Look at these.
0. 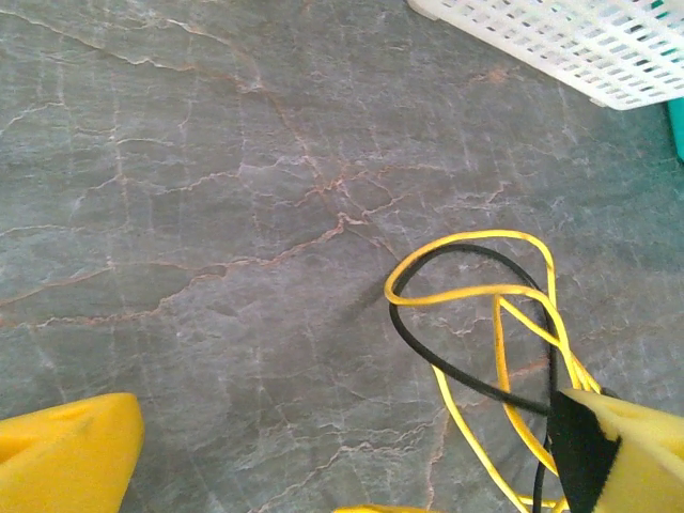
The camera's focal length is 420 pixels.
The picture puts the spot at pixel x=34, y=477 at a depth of 64 millimetres.
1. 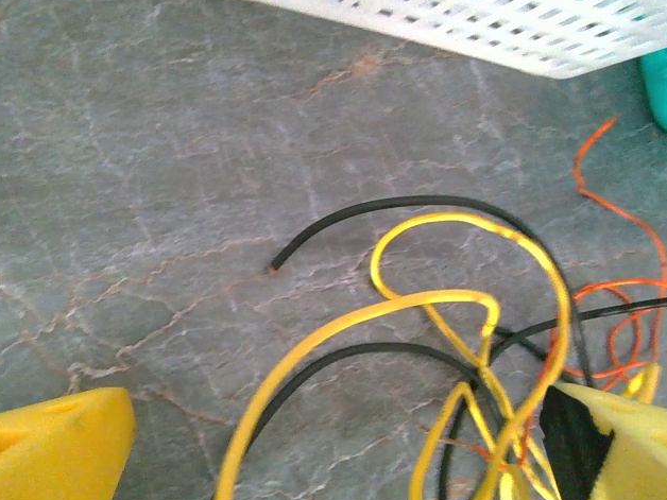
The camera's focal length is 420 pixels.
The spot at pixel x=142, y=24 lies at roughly 140 millimetres from the camera.
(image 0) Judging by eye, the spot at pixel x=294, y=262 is 164 millimetres from the camera.
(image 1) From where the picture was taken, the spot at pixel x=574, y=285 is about 196 millimetres away.
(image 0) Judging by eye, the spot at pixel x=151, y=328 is 135 millimetres from the camera.
